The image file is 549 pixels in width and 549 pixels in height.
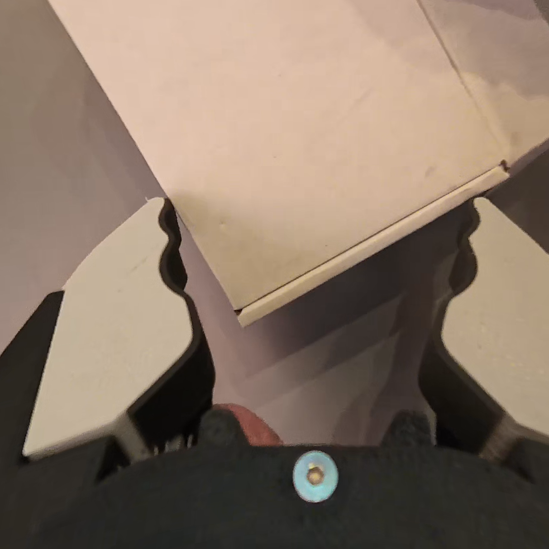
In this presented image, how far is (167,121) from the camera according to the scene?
4.74 inches

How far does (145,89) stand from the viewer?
0.119 m

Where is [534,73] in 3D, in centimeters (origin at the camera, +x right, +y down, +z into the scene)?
(8.9, -6.9, 10.6)

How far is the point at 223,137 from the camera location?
0.119m

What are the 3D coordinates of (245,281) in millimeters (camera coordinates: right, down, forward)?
(-9, 1, 129)

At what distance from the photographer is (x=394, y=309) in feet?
0.582

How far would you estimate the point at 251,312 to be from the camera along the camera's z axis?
0.430 ft

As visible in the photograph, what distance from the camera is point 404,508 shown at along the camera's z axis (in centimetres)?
4.9

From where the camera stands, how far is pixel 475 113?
108 millimetres

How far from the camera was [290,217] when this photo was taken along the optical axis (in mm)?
122

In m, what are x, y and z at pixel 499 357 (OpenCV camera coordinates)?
(0.043, 0.015, 0.067)

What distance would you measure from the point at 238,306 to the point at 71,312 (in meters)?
0.056

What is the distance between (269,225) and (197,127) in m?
0.041

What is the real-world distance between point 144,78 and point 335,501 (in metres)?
0.127

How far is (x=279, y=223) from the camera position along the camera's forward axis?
123 mm
